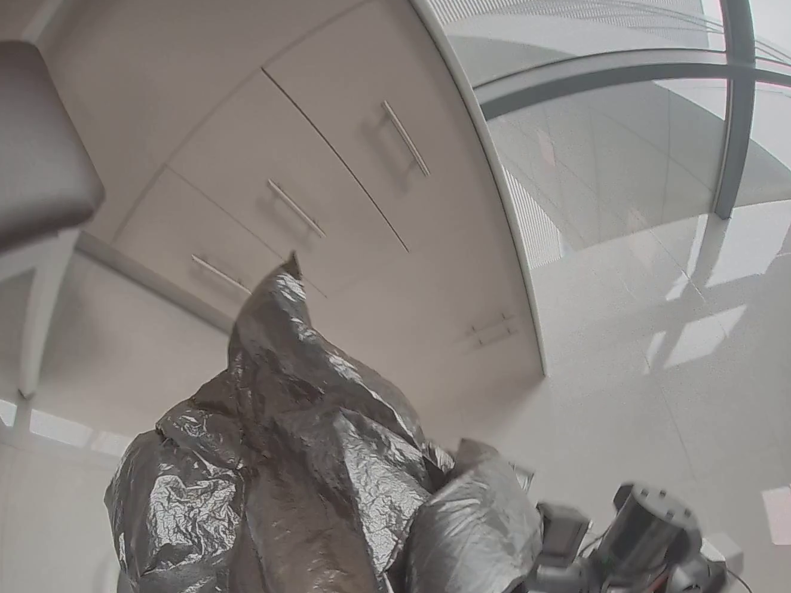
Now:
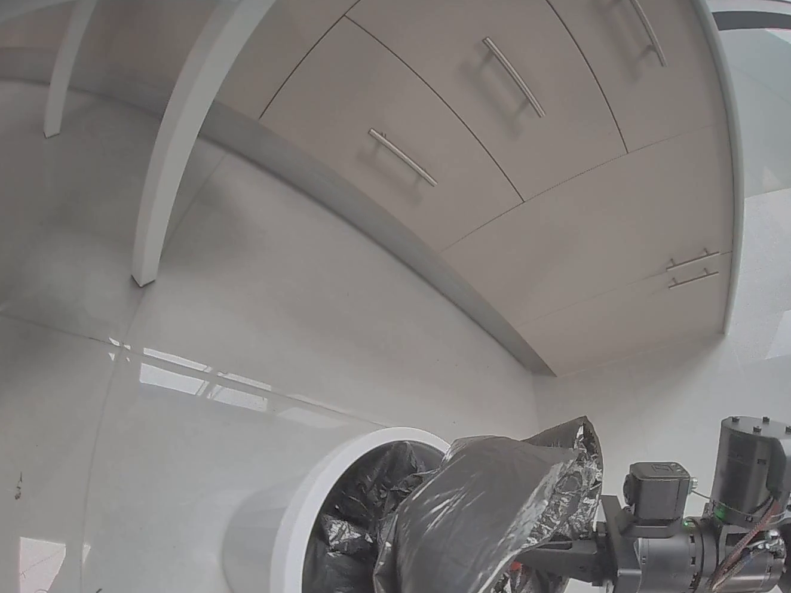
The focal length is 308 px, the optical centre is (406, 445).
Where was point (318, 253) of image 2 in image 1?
[163, 349]
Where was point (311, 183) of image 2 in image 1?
[160, 285]
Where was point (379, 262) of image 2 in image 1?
[220, 347]
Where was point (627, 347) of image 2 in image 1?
[457, 396]
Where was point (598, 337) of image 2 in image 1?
[427, 390]
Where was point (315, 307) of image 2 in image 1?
[158, 398]
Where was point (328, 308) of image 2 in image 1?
[170, 397]
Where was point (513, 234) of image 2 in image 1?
[325, 321]
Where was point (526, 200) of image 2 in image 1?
[328, 296]
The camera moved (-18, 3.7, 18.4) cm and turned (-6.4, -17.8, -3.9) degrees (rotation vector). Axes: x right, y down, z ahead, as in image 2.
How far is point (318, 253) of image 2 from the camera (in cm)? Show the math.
Match in image 1: (163, 349)
Lens distortion: too large to triangulate
Depth by eye ≈ 51.8 cm
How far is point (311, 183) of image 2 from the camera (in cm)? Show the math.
Match in image 1: (160, 285)
Lens distortion: too large to triangulate
Depth by eye ≈ 48.9 cm
